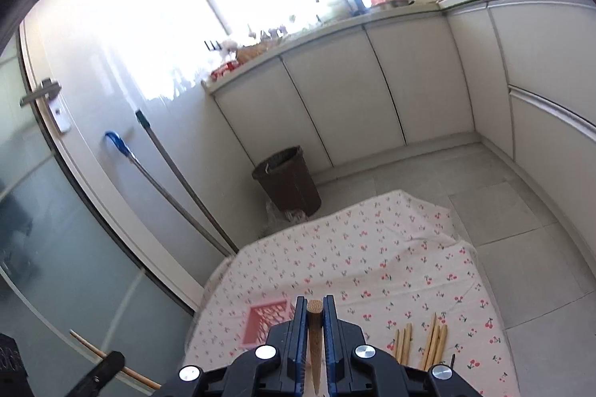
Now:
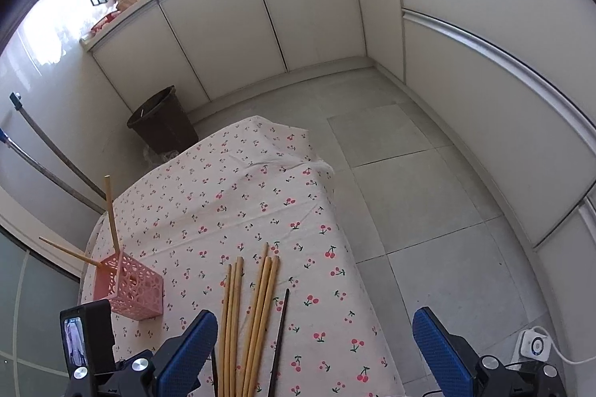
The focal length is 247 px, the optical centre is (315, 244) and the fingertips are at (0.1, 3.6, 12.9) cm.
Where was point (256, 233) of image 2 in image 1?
[423, 303]
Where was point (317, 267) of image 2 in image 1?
[479, 336]
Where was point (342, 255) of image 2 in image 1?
[498, 326]
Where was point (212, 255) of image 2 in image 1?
[378, 319]
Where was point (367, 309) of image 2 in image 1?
[514, 371]
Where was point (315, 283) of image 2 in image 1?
[477, 349]
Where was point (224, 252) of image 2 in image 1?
[390, 317]
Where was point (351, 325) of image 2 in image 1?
[504, 383]
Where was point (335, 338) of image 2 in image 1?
[491, 394]
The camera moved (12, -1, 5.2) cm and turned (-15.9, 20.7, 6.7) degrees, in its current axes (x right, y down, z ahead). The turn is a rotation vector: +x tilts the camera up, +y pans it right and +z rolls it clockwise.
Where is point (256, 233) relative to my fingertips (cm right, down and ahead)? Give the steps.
Same point in image 1: (423, 303)
Lens distortion: too large to triangulate
Estimated depth ≈ 35.0 cm
Right of the camera ≈ -8.6 cm
Down from the camera ≈ -1.6 cm
From the fingertips = (right, down, depth) - fingertips = (-8.6, -1.6, 35.0) - (0.1, 3.6, 12.9) = (-8.7, -5.2, 22.1) cm
Would the fingertips close on that exact spot? no
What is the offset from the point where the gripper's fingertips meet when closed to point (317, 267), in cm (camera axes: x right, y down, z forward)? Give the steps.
Same point in image 1: (479, 336)
Lens distortion: too large to triangulate
Estimated depth ≈ 30.5 cm
Right of the camera = (x - centre x) × depth / focal length = (317 - 315) × 30.5 / 247 = 0.2 cm
Down from the camera = (y - centre y) × depth / focal length = (267 - 244) × 30.5 / 247 = 2.8 cm
From the fingertips = (right, down, depth) - fingertips = (0.2, 2.8, 30.5) - (0.1, 3.6, 12.9) = (0.1, -0.8, 17.6) cm
Would the fingertips close on that exact spot? no
